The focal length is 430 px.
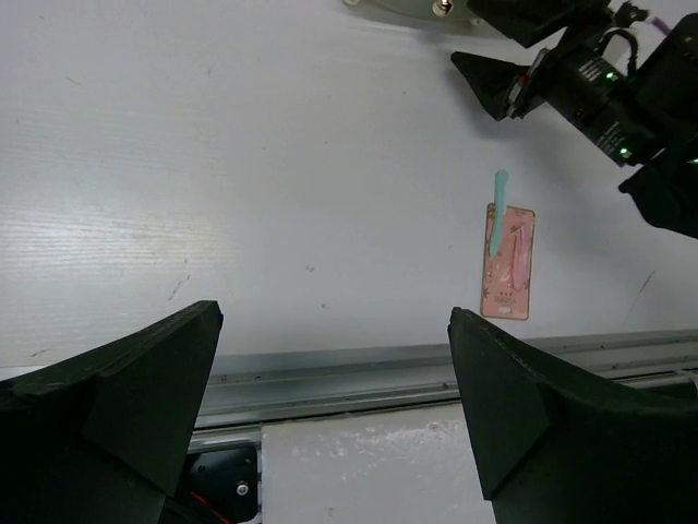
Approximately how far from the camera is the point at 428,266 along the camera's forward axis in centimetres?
47.6

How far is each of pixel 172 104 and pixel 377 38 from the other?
0.229m

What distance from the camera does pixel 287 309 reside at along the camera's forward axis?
424 mm

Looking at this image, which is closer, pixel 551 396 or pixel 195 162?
pixel 551 396

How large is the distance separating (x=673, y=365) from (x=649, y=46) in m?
0.456

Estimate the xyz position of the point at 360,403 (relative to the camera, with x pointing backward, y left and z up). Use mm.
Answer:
(-459, -12, -147)

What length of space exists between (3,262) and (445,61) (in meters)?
0.481

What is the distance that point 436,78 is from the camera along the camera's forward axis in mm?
487

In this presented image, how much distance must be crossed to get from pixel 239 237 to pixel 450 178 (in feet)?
0.807

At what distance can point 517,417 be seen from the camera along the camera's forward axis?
90mm

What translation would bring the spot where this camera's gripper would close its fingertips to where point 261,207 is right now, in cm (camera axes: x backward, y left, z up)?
(-26.9, 8.0, 7.3)

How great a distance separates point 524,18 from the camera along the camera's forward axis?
0.373 m

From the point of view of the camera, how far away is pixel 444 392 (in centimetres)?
49.4

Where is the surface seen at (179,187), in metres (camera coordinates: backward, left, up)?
(-0.394, 0.157, 0.073)

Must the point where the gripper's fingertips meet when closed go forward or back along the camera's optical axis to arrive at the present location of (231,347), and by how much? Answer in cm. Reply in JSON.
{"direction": "forward", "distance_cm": 25.6}

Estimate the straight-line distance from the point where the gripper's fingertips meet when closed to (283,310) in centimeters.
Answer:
28.1

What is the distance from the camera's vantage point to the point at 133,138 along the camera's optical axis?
15.07 inches

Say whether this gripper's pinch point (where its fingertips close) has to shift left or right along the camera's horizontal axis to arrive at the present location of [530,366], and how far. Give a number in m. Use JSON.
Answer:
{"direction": "right", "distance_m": 0.045}

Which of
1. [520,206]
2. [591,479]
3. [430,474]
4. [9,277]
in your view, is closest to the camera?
[591,479]

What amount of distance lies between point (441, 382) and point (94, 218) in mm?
395

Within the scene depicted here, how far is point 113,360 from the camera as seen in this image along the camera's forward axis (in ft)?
0.297

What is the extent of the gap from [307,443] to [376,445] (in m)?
0.077

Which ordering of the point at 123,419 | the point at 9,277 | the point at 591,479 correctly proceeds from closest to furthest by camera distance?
1. the point at 591,479
2. the point at 123,419
3. the point at 9,277

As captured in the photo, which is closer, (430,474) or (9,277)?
(9,277)

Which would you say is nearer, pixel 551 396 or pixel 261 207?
pixel 551 396

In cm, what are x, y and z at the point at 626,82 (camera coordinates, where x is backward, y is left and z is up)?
(-35.9, -23.6, 15.6)

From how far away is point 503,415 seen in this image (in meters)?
0.097
